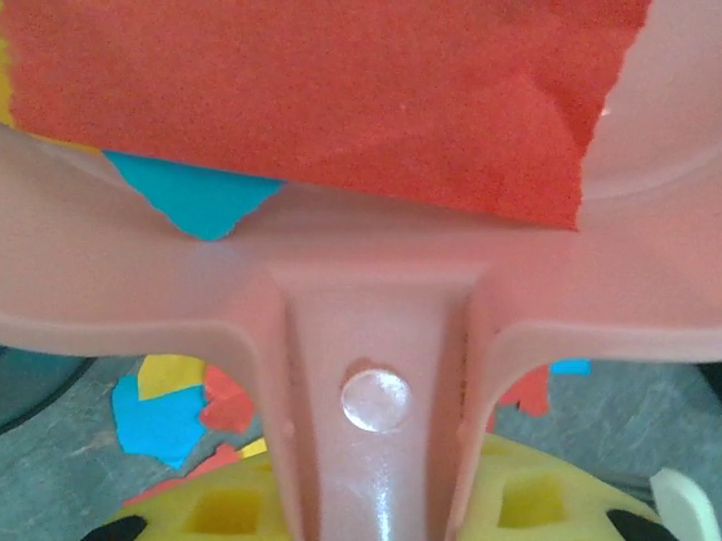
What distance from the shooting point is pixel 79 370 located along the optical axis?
12.58 inches

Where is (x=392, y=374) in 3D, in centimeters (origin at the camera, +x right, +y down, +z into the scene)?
(0.4, 1.3, 6.3)

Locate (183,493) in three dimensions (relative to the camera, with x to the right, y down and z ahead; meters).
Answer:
(-0.024, 0.030, 0.068)

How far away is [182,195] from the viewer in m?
0.069

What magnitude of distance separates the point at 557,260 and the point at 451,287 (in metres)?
0.014

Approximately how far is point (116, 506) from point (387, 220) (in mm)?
338

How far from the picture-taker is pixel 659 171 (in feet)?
0.238

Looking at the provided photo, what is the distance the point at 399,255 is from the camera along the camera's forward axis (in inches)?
2.47

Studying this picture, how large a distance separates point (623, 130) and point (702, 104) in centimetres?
1.1

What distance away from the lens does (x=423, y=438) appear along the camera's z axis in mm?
66

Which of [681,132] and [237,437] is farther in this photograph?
[237,437]

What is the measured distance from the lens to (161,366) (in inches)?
13.65

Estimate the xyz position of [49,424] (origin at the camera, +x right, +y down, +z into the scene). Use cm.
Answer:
(-19.3, 9.6, 31.5)

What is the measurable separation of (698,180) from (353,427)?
0.193 feet

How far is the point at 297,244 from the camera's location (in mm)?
66

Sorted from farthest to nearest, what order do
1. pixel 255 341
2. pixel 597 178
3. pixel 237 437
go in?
pixel 237 437 → pixel 597 178 → pixel 255 341

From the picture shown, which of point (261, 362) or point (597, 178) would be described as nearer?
point (261, 362)

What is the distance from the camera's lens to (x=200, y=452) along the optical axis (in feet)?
1.142

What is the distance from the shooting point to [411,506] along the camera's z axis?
71 mm

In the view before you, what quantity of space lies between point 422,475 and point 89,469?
32.4 cm

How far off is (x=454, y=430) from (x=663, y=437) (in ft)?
1.977

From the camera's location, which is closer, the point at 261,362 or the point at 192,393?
the point at 261,362

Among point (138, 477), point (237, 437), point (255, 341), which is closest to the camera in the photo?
point (255, 341)
